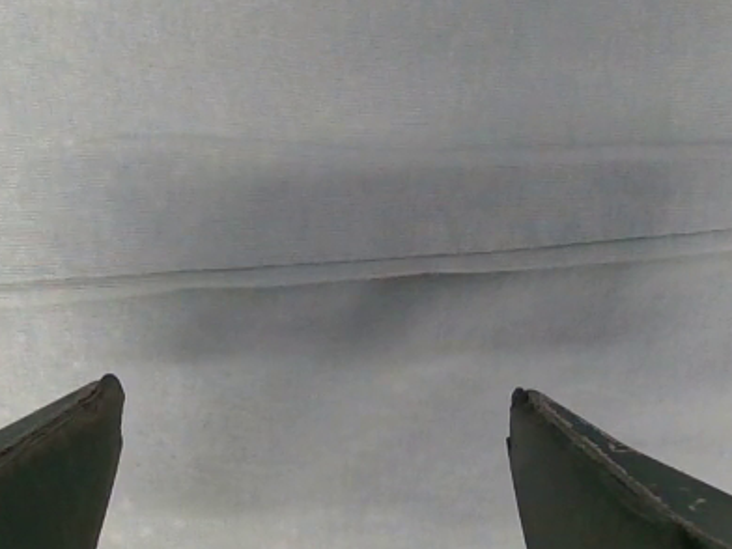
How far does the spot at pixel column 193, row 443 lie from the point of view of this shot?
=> 0.185 m
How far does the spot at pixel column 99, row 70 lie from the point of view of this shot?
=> 0.154 m
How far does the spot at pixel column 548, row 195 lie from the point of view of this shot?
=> 0.173 m
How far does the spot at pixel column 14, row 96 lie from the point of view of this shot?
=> 0.154 m
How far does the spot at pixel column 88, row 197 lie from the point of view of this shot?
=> 0.162 m
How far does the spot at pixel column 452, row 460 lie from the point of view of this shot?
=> 0.194 m
